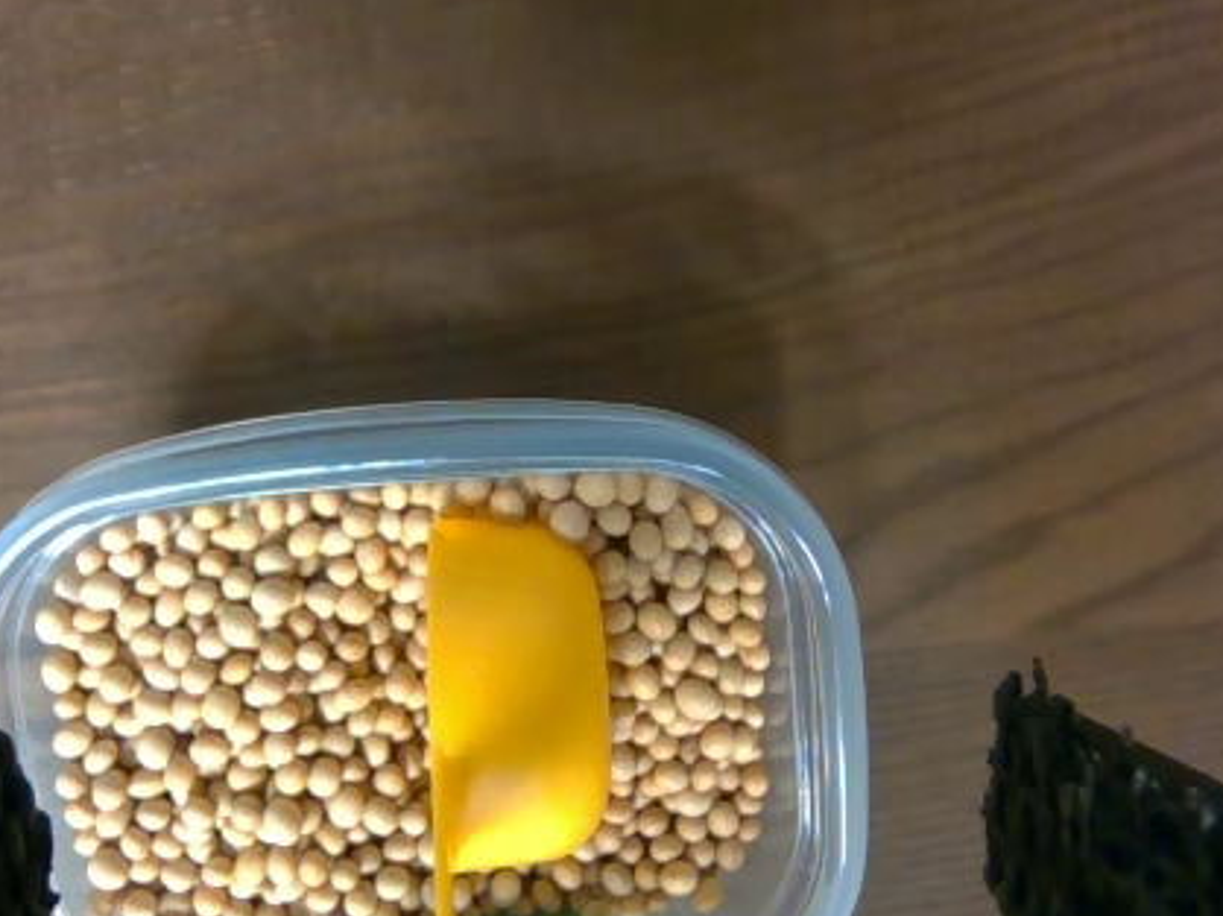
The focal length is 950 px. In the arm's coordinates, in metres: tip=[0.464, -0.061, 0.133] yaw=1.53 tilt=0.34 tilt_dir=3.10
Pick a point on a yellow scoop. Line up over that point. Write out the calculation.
Yellow scoop: pixel (516, 630)
Going straight down, the gripper lands at: (486, 633)
Offset right in the image ≈ 0.005 m
Offset up in the image ≈ 0.000 m
Image right, in the arm's axes = (cos(yaw), sin(yaw)) = (cos(1.53), sin(1.53)) = (0.041, 0.999)
Image up, in the arm's axes = (-sin(yaw), cos(yaw)) = (-0.999, 0.041)
Move = offset right × image right + offset up × image up = 0.005 × (0.041, 0.999) + 0.000 × (-0.999, 0.041) = (0.000, 0.005) m
New position = tip + move = (0.464, -0.061) + (0.000, 0.005) = (0.464, -0.056) m
Distance to move = √(0.000² + 0.005²) = 0.005 m
Lined up to begin with (within 0.02 m)? 0.005 < 0.02, so yes
